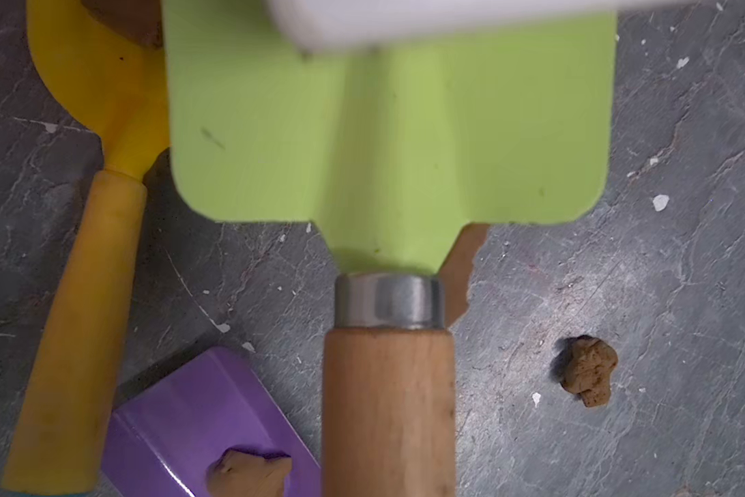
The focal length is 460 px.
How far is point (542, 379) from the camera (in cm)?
20.5
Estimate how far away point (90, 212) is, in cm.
15.4
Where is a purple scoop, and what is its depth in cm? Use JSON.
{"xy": [209, 410], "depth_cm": 18.2}
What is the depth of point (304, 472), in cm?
18.6
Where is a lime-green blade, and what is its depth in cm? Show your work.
Pixel: (400, 143)
Edge pixels: (167, 65), (605, 174)
Size in pixels = √((605 - 167)² + (174 - 65)²) = 451 px
Actual size ≈ 6.5 cm
Distance = focal length · actual size / size in pixels = 460 · 6.5 / 451 = 6.6 cm
